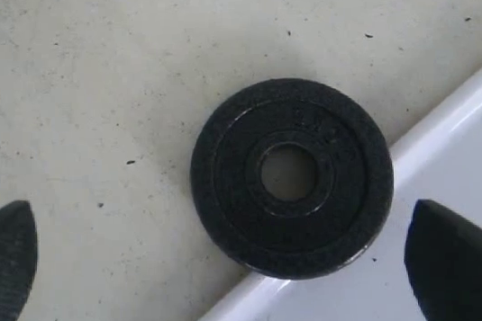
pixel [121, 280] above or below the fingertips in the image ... Below
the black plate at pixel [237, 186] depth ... 20.4 cm
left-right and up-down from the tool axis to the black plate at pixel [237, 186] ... Right: 0.7 cm; down: 3.1 cm
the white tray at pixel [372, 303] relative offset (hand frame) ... Right: 7.1 cm; down: 8.7 cm; forward: 6.5 cm
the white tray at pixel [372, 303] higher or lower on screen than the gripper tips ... Lower
